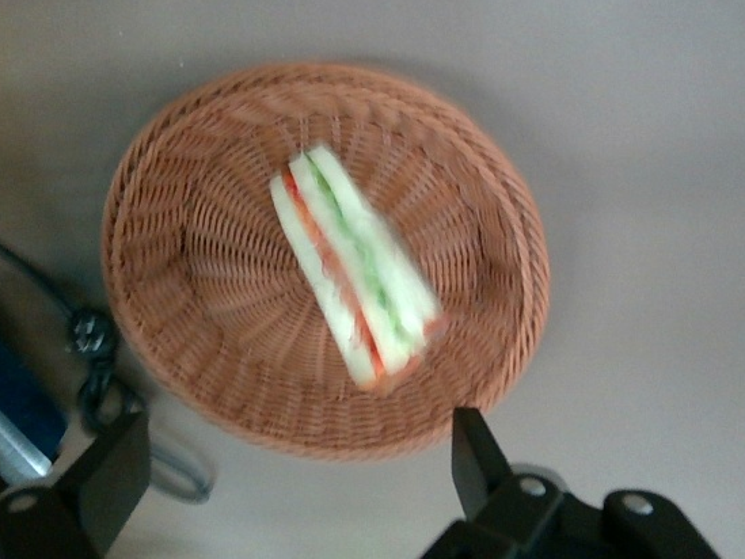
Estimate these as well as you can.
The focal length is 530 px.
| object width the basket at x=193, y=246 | 28.9 cm. |
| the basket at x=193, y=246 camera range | 37.9 cm. |
